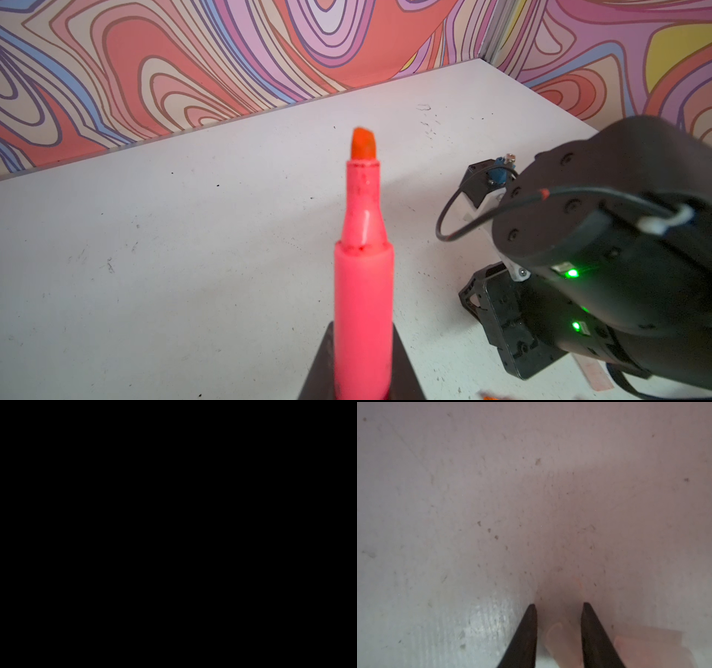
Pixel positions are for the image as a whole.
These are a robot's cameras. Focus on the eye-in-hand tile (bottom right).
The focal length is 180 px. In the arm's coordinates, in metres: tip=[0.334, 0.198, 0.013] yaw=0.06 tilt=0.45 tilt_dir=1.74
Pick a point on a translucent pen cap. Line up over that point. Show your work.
Translucent pen cap: at (561, 644)
Going straight down, the gripper lands at: (554, 609)
Gap right in the picture ≈ 0.004 m
Gap up in the picture ≈ -0.017 m
Picture right, in the arm's axes = (cos(yaw), sin(yaw)) = (cos(0.06), sin(0.06)) = (0.998, 0.060)
Picture up, in the arm's axes = (-sin(yaw), cos(yaw)) = (-0.060, 0.998)
Move = gap right × picture right + gap up × picture up = 0.004 × (0.998, 0.060) + (-0.017) × (-0.060, 0.998) = (0.005, -0.017) m
Goal = tip + move = (0.334, 0.198) + (0.005, -0.017) = (0.339, 0.181) m
Distance to move = √(0.005² + (-0.017)²) = 0.018 m
Lined up already (within 0.02 m)? 0.018 < 0.02, so yes
